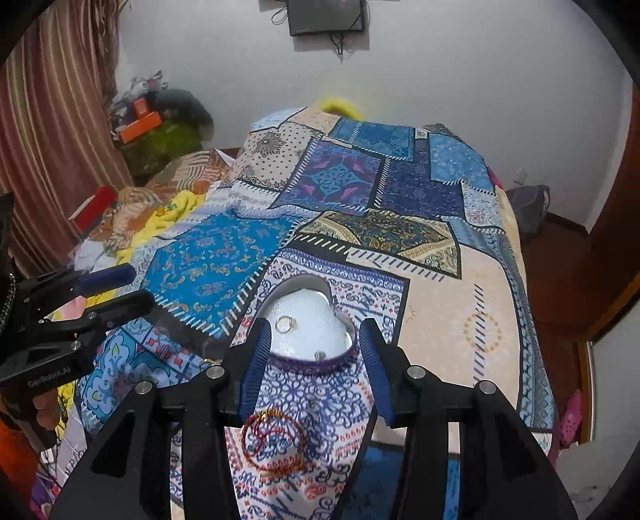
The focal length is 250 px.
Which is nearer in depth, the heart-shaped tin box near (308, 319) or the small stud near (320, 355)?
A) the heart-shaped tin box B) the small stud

B) the small stud

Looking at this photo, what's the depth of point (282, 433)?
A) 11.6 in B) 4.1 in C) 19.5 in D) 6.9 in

D) 6.9 in

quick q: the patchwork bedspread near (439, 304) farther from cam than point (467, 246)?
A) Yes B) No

B) No

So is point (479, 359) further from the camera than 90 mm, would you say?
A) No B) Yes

B) Yes

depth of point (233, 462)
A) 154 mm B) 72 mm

A) 154 mm

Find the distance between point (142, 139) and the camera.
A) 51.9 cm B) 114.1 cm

B) 114.1 cm

